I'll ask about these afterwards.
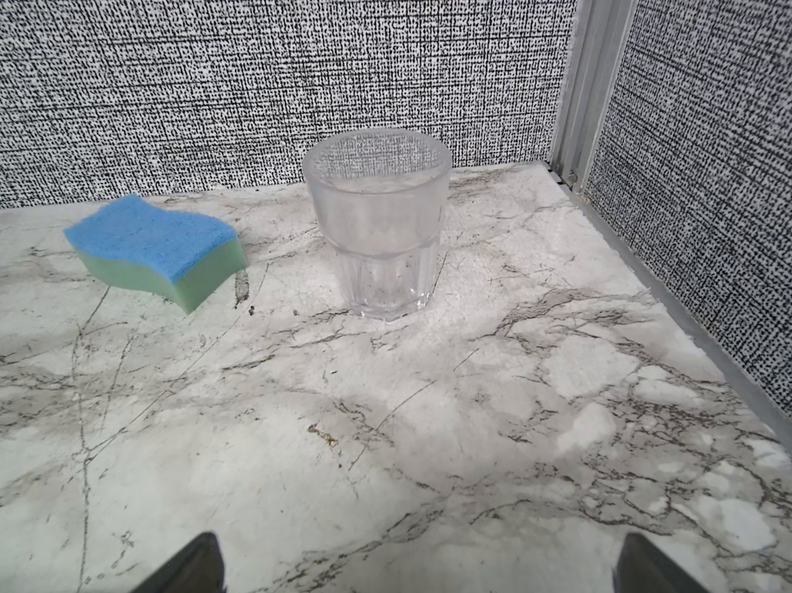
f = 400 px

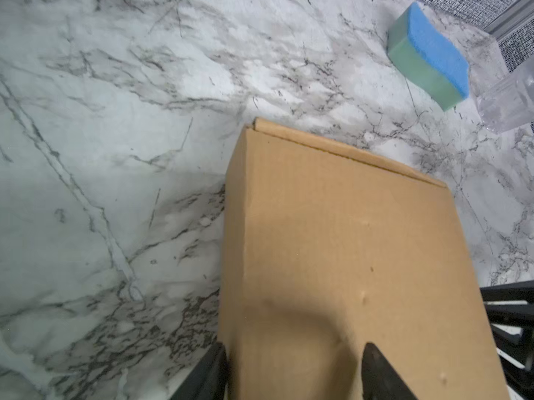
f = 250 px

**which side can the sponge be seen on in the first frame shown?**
Left

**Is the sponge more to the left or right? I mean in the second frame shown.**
Right

